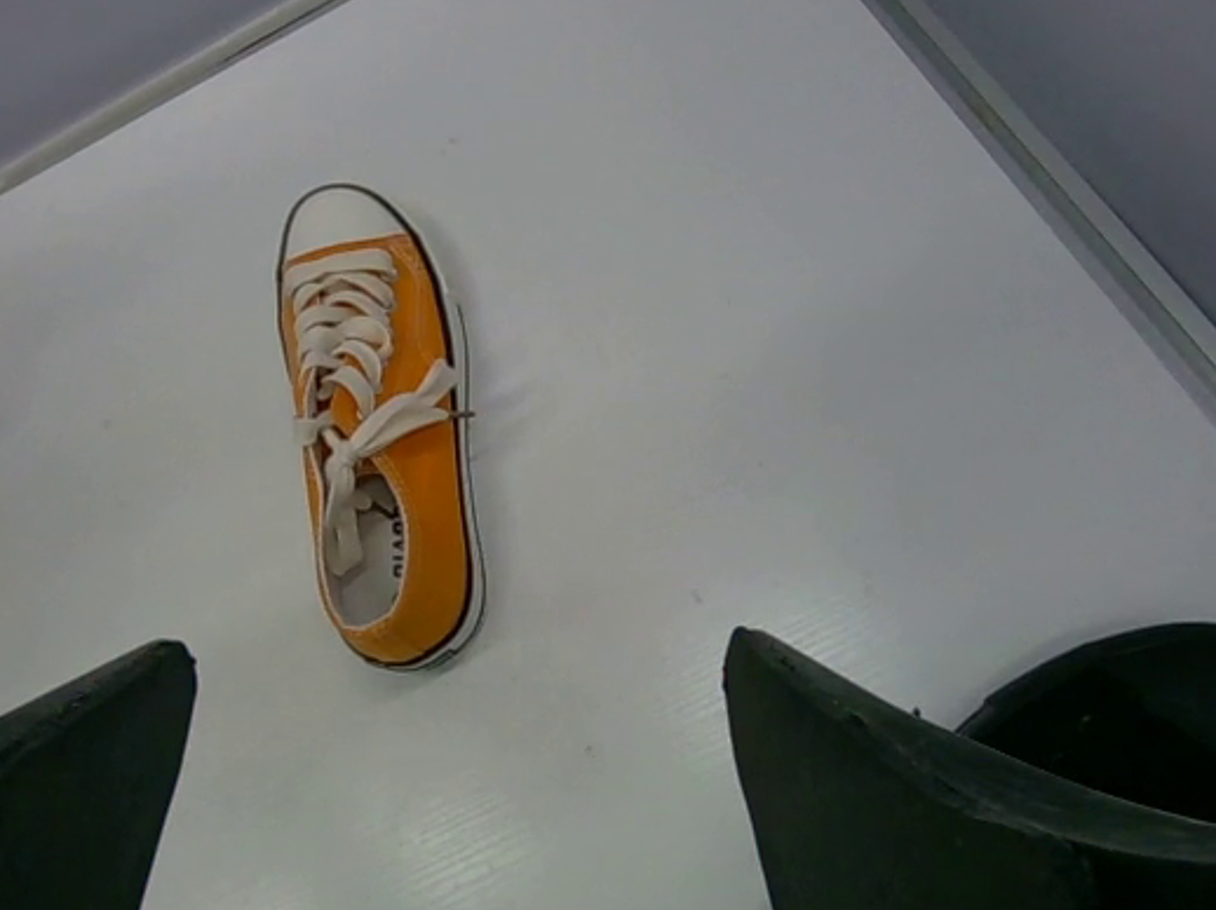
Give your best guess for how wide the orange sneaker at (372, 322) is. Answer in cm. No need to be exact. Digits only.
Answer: 7
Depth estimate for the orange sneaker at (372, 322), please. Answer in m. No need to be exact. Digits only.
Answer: 0.41
